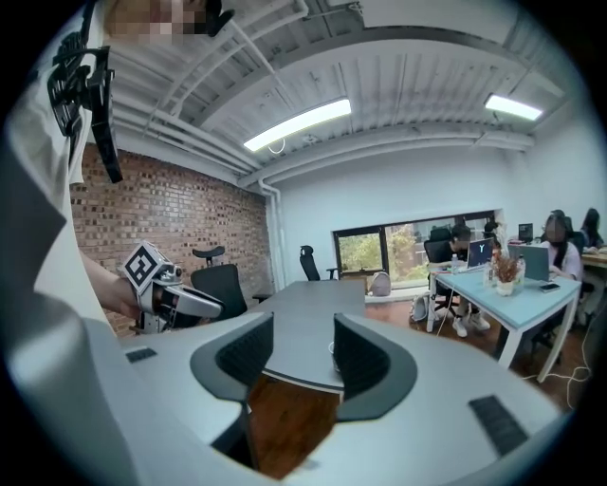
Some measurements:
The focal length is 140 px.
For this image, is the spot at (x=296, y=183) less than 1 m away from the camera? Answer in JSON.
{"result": false}

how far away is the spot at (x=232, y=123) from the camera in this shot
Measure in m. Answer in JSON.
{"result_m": 1.41}

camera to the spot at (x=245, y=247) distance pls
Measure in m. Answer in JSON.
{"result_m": 2.31}

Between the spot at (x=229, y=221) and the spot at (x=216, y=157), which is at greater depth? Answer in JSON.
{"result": "spot at (x=229, y=221)"}

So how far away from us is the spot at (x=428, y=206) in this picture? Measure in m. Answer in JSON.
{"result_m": 1.89}

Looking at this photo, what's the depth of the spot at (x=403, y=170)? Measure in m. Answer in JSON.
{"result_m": 1.97}

